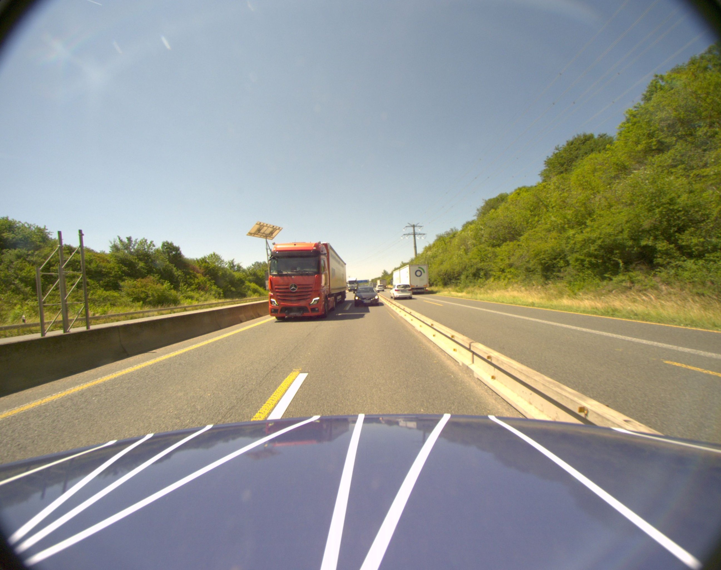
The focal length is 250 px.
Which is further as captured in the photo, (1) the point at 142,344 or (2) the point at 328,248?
(2) the point at 328,248

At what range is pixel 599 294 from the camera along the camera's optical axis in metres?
12.9

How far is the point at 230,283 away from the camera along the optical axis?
189ft

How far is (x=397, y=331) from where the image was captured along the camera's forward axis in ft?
29.2

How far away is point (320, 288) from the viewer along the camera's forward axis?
37.6ft

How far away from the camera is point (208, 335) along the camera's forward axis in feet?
31.0

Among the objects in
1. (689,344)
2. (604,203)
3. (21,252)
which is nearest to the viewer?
(689,344)

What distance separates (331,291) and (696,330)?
13478mm

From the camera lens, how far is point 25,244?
1071 inches

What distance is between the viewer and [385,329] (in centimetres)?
934

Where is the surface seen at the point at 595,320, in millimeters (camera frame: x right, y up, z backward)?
(8632, -1221, -9374)

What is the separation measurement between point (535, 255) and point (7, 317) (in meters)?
40.5

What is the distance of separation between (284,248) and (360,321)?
4.81 m

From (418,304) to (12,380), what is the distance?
59.1 feet

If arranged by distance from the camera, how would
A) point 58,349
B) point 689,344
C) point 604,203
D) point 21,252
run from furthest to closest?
point 21,252 → point 604,203 → point 689,344 → point 58,349

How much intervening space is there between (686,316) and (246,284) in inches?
2641

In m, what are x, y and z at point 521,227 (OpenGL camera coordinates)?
(16.66, 6.29, -26.47)

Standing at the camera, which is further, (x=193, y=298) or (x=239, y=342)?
(x=193, y=298)

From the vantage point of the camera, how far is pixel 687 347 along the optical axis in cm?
566

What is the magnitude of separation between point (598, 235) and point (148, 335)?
62.9 feet

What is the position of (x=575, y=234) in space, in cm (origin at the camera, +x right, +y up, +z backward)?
(1289, 324, -1532)

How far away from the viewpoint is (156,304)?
33.8 meters

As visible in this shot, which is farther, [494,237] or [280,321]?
[494,237]
